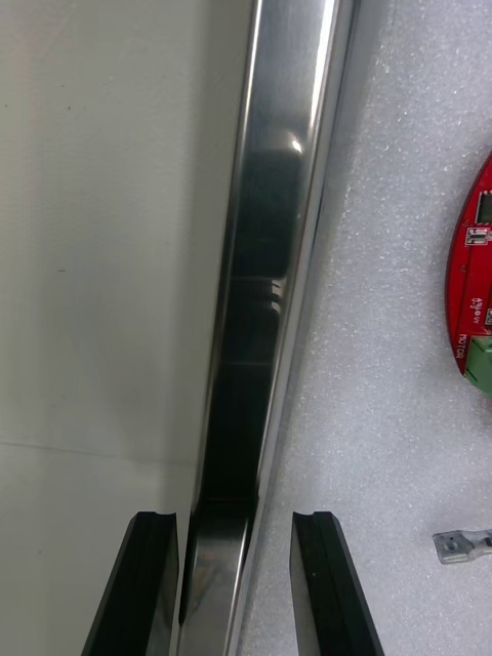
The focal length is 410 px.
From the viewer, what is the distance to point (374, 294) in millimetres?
91

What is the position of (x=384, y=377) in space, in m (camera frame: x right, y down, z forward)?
(0.036, 0.012, 0.098)

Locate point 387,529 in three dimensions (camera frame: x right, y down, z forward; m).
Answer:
(0.043, 0.057, 0.114)

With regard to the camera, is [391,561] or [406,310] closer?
[406,310]

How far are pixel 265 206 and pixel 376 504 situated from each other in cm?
8.9

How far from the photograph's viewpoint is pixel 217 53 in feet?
0.252

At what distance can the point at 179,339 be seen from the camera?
3.85 inches

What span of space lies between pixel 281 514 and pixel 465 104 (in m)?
0.106

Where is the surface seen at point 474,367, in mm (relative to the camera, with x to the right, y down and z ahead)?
(53, 9, 90)

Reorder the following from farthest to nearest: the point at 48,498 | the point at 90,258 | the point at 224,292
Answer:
the point at 48,498 > the point at 90,258 > the point at 224,292

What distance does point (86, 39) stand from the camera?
76 millimetres

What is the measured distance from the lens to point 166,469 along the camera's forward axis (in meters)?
0.111

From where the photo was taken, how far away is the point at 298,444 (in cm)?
10.4

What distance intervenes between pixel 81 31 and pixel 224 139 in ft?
0.108

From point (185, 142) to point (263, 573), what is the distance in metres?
0.118

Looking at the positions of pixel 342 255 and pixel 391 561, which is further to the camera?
pixel 391 561

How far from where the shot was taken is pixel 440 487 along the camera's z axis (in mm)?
109

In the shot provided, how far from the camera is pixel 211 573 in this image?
0.087m

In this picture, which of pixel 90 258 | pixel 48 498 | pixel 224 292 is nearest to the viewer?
pixel 224 292

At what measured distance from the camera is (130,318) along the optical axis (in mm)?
96

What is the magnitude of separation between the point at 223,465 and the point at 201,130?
67mm
